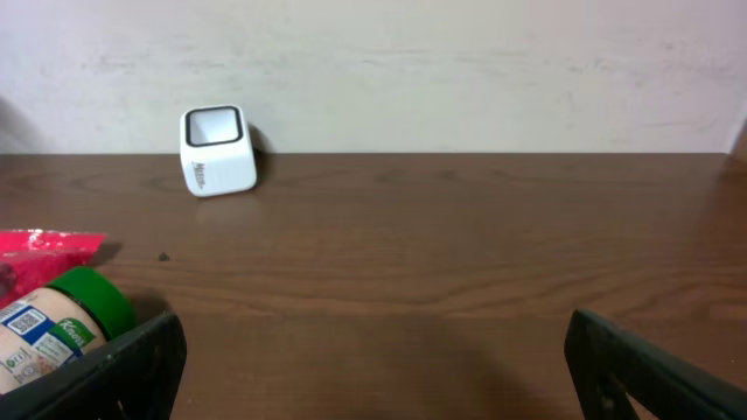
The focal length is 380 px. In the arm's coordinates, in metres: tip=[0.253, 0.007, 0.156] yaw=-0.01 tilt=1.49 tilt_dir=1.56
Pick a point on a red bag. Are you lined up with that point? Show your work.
Red bag: at (40, 252)
Going straight down, the gripper lands: below the image
Gap right in the image ~ -0.306 m
Gap up in the image ~ 0.210 m
Image right, in the arm's axes = (cos(yaw), sin(yaw)) = (cos(-0.01), sin(-0.01)) = (1.000, -0.010)
Image up, in the arm's axes = (-sin(yaw), cos(yaw)) = (0.010, 1.000)
Move = gap right * image right + gap up * image up = -0.306 * (1.000, -0.010) + 0.210 * (0.010, 1.000) = (-0.304, 0.213) m
Goal = tip + move = (0.253, 0.007) + (-0.304, 0.213) = (-0.051, 0.220) m
Distance to move = sqrt((-0.304)**2 + 0.213**2) = 0.371 m
Lined up (within 0.02 m)? 0.371 >= 0.02, so no
